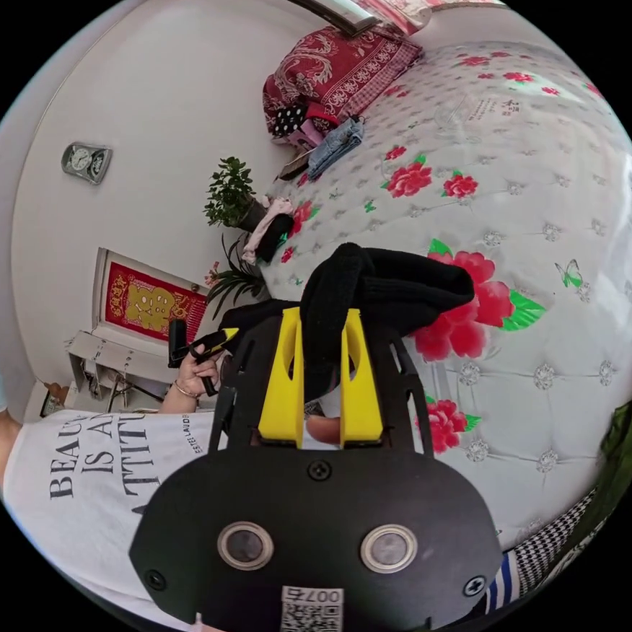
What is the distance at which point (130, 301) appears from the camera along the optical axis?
1.55 meters

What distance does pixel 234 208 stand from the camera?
103.1 centimetres

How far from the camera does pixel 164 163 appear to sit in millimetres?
957

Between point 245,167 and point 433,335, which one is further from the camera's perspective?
point 245,167

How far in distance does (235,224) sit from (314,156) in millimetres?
603

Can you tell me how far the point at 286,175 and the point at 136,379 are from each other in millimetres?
2335

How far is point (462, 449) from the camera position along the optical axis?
0.21 m

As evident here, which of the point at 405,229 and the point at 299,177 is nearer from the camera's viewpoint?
the point at 405,229

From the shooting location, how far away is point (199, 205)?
4.167 ft

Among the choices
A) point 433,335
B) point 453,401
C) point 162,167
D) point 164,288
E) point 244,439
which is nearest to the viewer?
point 244,439

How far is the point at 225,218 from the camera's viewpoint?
1.00 meters

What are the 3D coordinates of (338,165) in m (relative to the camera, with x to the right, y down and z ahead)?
(0.108, -0.694, 0.781)

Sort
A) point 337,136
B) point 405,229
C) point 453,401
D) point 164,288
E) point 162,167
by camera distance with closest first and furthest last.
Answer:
point 453,401 → point 405,229 → point 337,136 → point 162,167 → point 164,288

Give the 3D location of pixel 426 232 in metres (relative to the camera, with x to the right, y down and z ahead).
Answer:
(0.237, -0.176, 0.376)

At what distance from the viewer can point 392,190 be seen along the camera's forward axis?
19.19 inches

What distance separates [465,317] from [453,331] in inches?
1.20

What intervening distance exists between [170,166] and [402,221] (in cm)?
164.7

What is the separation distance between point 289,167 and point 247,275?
0.89 meters

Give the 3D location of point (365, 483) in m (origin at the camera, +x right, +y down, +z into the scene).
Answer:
(0.013, 0.043, 0.041)

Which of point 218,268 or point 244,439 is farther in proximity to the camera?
point 218,268

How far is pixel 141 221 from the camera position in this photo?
110.1 centimetres

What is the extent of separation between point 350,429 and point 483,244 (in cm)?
39.6

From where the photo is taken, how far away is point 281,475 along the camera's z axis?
0.04 meters
